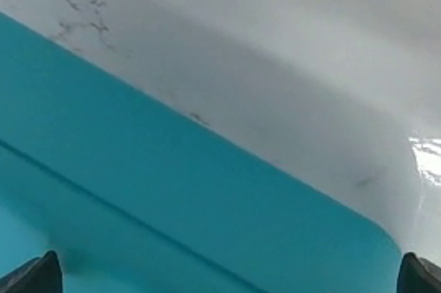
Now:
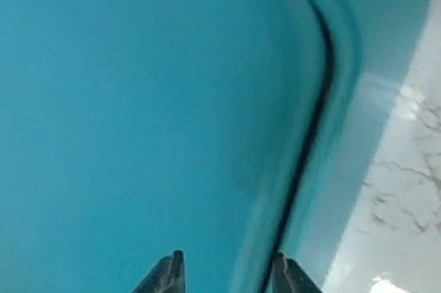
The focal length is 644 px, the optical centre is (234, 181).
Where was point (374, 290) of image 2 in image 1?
out of view
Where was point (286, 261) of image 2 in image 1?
on the gripper
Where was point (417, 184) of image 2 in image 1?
out of view
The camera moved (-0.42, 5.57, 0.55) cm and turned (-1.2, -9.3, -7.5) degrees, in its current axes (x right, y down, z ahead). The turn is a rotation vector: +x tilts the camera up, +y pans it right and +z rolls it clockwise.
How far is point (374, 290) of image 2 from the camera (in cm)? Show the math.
Match in image 1: out of view, so can't triangulate
Depth by eye ≈ 24.8 cm
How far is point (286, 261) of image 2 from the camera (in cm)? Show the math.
Match in image 1: it moves with the camera, so can't triangulate
Depth by eye ≈ 13.9 cm
